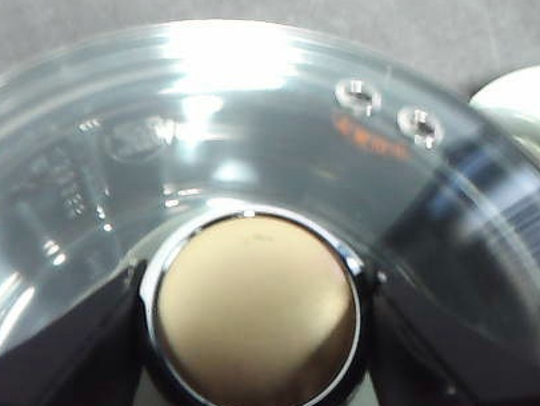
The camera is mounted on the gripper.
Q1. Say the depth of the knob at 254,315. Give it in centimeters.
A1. 10.5 cm.

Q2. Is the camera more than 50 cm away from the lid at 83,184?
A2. Nope.

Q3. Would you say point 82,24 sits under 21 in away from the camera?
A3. Yep.

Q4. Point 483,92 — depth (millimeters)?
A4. 371 mm.

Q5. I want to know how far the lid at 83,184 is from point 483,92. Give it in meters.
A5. 0.258 m.

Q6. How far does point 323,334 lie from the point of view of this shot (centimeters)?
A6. 10.5 cm.

